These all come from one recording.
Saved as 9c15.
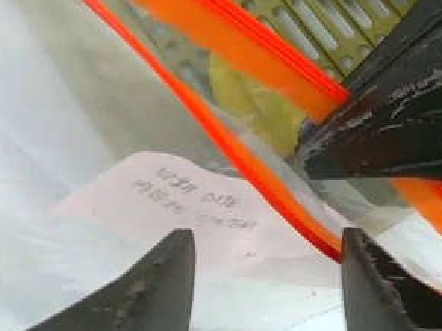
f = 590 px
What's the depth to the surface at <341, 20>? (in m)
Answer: 0.423 metres
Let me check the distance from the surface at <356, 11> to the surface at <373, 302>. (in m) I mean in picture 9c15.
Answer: 0.357 metres
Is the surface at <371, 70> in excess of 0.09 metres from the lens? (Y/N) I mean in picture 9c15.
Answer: Y
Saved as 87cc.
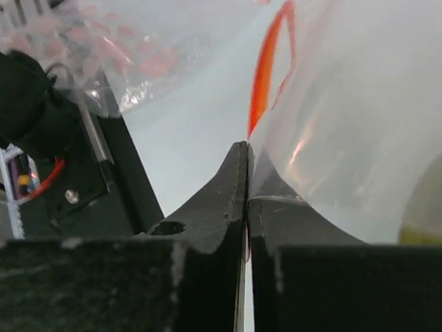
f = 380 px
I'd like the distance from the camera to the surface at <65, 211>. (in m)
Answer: 0.438 metres
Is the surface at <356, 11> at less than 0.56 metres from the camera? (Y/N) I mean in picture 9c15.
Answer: Y
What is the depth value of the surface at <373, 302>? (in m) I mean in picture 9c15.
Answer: 0.105 metres
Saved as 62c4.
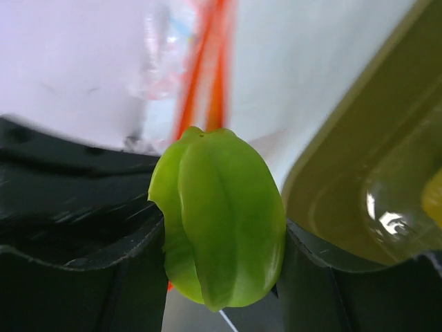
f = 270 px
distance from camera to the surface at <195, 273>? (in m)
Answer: 0.115 metres
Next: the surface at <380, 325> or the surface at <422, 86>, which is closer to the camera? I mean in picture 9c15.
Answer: The surface at <380, 325>
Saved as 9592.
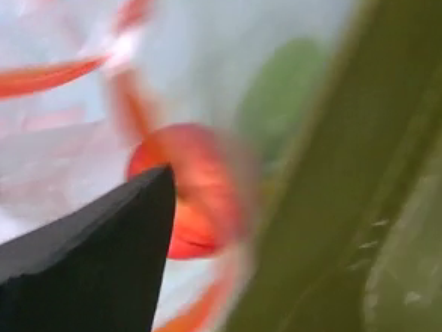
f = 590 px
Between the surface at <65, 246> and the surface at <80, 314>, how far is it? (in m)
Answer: 0.012 metres
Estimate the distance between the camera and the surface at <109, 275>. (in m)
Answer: 0.112 metres
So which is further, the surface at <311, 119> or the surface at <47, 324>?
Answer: The surface at <311, 119>
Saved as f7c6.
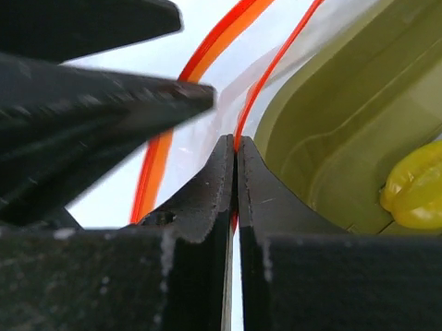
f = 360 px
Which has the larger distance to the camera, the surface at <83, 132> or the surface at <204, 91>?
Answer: The surface at <204, 91>
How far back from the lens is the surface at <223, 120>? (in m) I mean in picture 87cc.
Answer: 0.475 metres
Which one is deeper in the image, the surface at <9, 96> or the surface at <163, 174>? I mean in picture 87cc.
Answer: The surface at <163, 174>
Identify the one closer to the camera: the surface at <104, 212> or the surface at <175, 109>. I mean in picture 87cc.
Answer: The surface at <104, 212>
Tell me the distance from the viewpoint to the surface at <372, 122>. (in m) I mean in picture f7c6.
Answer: 0.290 metres
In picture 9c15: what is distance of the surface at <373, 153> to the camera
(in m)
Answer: 0.142 metres
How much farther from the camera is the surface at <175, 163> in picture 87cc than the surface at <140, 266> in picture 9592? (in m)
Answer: 0.340 metres
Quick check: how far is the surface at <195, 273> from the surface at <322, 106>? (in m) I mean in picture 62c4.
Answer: 0.324 metres
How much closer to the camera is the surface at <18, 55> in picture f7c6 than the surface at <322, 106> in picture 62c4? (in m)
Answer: 0.235 metres
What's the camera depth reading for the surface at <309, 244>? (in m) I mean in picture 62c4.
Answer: 0.097 metres
